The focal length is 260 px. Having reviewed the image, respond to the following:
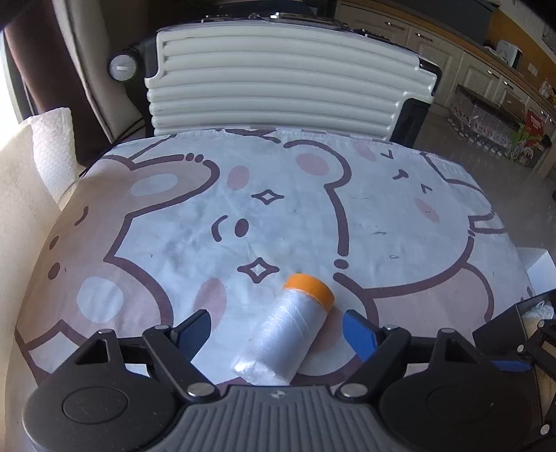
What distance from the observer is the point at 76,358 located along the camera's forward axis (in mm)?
66

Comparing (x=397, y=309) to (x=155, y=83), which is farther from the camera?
(x=155, y=83)

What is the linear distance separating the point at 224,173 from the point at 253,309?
0.19 m

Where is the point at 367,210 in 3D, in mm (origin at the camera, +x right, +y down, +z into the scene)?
(111, -55, 305)

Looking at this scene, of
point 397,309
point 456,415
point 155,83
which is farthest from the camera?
point 155,83

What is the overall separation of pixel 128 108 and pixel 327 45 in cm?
34.6

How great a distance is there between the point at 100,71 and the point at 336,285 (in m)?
0.44

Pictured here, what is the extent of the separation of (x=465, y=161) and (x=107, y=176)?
119.6cm

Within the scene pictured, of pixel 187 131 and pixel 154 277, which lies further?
pixel 187 131

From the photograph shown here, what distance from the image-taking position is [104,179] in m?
0.32

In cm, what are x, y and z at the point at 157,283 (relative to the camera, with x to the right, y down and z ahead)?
(-11.3, 2.7, 22.7)

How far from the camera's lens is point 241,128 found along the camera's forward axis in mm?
373

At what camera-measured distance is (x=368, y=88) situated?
1.088 ft

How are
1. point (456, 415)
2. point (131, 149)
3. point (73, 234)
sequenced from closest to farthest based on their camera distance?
point (456, 415)
point (73, 234)
point (131, 149)

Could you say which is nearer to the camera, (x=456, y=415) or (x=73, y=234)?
(x=456, y=415)

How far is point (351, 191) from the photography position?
12.67 inches

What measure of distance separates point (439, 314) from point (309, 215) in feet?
0.59

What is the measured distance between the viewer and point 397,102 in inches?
13.69

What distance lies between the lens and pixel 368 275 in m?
0.25

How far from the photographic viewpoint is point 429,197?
0.34 meters

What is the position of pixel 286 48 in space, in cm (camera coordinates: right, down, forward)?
(1.3, -28.9, 27.9)

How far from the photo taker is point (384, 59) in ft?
0.94

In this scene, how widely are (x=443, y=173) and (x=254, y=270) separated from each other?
39.0 centimetres
